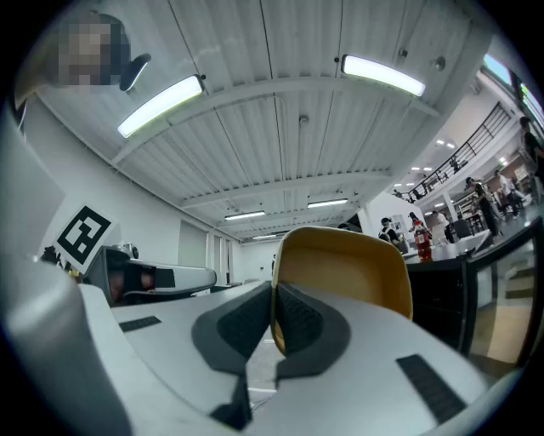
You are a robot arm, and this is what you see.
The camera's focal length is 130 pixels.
> Compute the depth of pixel [249, 192] in camera coordinates.
278 cm
> How long would a straight line from pixel [179, 127] to pixel [313, 194] be?
333 cm
> Depth to pixel [206, 105], please.
100 cm
> please estimate depth for pixel [179, 127]
128 cm
